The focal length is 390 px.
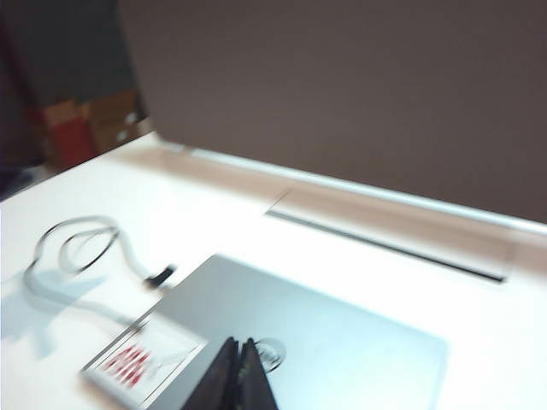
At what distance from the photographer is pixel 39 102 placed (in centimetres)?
262.7

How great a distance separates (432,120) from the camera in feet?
1.85

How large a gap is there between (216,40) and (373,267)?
1.561ft

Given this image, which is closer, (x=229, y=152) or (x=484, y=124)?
(x=484, y=124)

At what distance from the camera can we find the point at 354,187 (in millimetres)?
745

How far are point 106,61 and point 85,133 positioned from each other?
1.857 feet

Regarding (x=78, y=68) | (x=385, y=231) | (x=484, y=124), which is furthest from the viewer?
(x=78, y=68)

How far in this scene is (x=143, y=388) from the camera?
0.39 m

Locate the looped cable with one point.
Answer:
(81, 243)

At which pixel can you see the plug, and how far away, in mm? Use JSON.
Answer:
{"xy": [161, 276], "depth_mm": 557}

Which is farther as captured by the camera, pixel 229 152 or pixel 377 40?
pixel 229 152

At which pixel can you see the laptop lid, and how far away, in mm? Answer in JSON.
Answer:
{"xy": [342, 342], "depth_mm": 420}

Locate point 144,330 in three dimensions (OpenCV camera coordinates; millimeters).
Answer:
(-155, 147, 454)

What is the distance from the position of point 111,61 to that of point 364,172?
282.4 centimetres

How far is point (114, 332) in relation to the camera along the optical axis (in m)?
0.48

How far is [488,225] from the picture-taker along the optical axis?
1.994 ft

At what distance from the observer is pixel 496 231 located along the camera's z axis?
0.60 m

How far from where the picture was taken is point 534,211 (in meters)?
0.56

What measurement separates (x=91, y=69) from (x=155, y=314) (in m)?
2.86

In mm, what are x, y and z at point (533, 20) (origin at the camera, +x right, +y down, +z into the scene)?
(287, -206, 435)
